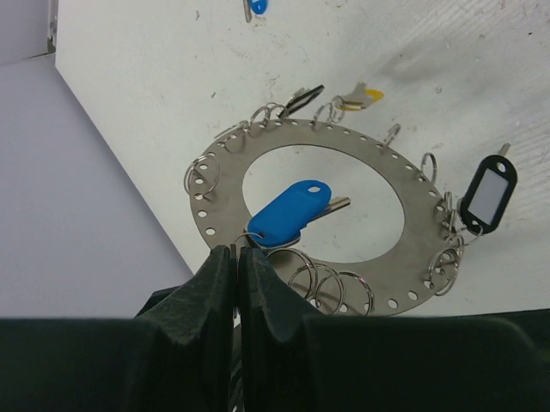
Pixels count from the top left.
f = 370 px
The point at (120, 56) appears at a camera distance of 57.6 centimeters.
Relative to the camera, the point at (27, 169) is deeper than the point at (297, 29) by 34.7 centimeters.
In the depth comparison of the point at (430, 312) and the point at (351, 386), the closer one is the point at (351, 386).
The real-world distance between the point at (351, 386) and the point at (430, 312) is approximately 40.6 centimeters.
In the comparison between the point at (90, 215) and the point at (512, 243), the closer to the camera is the point at (512, 243).
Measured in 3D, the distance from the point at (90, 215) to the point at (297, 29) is 57.9 centimeters.
